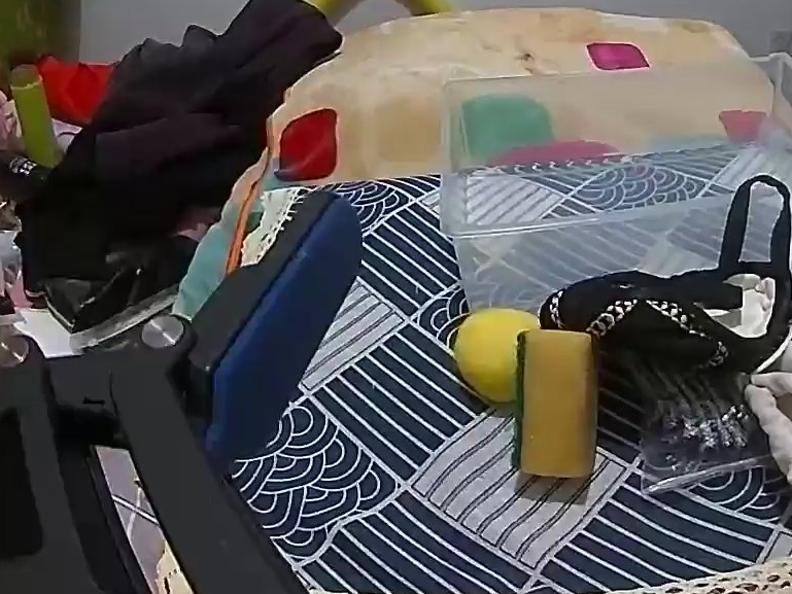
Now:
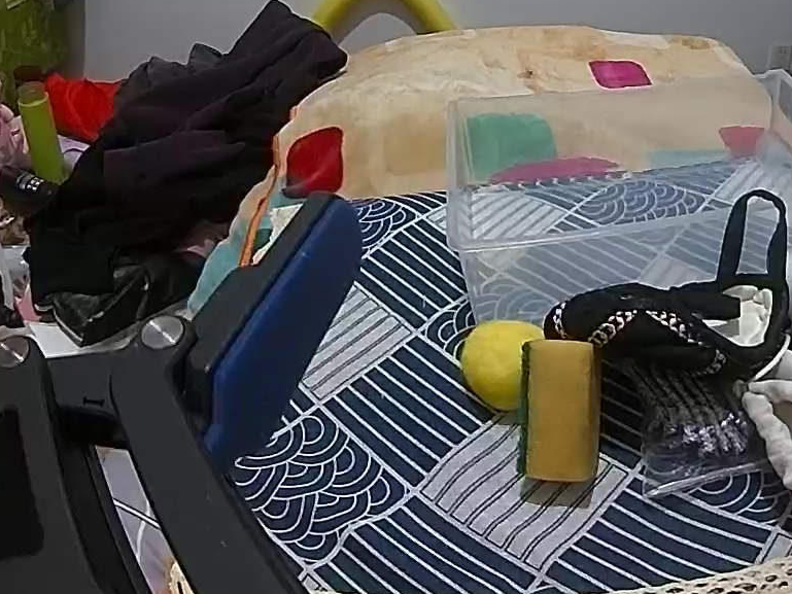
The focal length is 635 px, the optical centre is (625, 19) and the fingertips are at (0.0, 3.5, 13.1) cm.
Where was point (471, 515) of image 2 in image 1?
[464, 511]
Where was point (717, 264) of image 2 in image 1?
[718, 251]
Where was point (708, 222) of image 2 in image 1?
[709, 209]
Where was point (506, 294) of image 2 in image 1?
[501, 282]
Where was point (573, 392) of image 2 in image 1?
[570, 384]
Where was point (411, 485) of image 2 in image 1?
[402, 479]
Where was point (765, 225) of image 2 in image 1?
[768, 212]
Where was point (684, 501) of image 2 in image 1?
[684, 498]
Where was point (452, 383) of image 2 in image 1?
[445, 373]
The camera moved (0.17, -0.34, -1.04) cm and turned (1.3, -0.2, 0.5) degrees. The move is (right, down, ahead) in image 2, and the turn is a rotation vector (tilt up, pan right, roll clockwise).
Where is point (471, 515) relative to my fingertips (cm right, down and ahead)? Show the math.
Same point in image 1: (464, 511)
Lens distortion: too large to triangulate
Depth ≈ 20.6 cm
Right of the camera ≈ -6.7 cm
Down from the camera ≈ 21.5 cm
From the fingertips = (right, down, depth) - fingertips = (-6.7, 21.5, 20.6) - (0.0, 3.5, 13.1) = (-6.7, 18.0, 7.5) cm
Would closing now pinch that exact spot? no
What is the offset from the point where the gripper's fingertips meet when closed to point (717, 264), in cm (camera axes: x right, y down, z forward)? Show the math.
Same point in image 1: (718, 251)
Lens distortion: too large to triangulate
Depth ≈ 32.8 cm
Right of the camera ≈ 5.0 cm
Down from the camera ≈ 13.5 cm
From the fingertips = (right, down, depth) - fingertips = (5.0, 13.5, 32.8) - (0.0, 3.5, 13.1) = (5.0, 10.0, 19.7) cm
Would closing now pinch that exact spot? no
